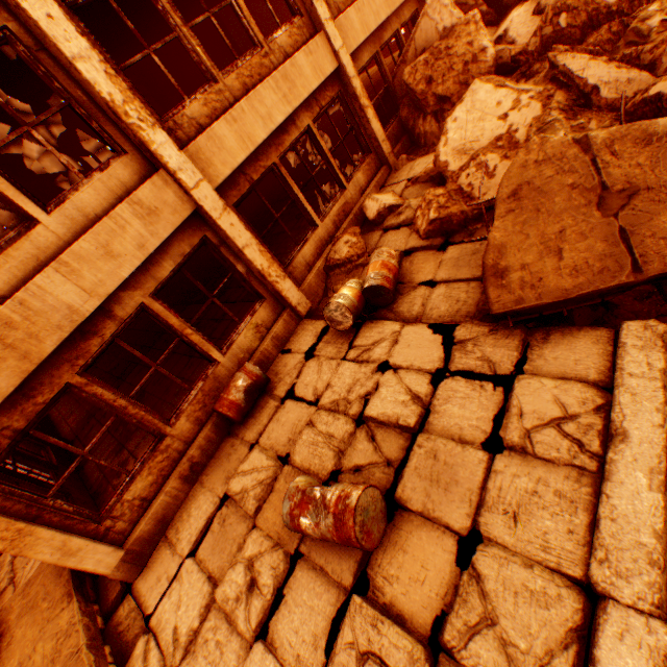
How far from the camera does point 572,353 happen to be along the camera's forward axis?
3480 mm

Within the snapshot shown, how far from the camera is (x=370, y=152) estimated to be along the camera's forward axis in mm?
8516

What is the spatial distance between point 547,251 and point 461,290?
1.57 meters

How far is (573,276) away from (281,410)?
4261 mm

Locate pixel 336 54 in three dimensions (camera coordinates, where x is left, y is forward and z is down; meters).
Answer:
(-0.06, 7.25, -6.06)

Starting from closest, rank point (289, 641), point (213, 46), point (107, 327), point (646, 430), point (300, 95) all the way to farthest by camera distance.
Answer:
point (646, 430) < point (289, 641) < point (107, 327) < point (300, 95) < point (213, 46)

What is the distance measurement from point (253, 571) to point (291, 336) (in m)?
3.96

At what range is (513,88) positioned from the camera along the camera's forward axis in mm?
5797

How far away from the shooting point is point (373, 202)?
754 centimetres

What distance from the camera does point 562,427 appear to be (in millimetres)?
3033

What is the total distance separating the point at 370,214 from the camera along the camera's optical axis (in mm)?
7547

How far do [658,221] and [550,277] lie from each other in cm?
97

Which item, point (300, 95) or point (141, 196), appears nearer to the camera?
point (141, 196)

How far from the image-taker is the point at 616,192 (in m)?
3.42

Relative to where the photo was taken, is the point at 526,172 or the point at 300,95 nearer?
the point at 526,172

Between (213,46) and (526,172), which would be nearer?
(526,172)

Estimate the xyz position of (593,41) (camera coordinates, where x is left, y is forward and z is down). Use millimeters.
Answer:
(-4361, 5594, -4903)

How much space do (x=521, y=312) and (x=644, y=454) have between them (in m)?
1.64

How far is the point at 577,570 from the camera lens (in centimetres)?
244

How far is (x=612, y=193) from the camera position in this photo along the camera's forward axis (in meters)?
3.43

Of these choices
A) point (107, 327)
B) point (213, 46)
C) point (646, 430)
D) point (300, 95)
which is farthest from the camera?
point (213, 46)

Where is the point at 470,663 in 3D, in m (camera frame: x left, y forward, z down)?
(-0.98, 2.38, 2.36)

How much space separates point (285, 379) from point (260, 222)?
798 centimetres
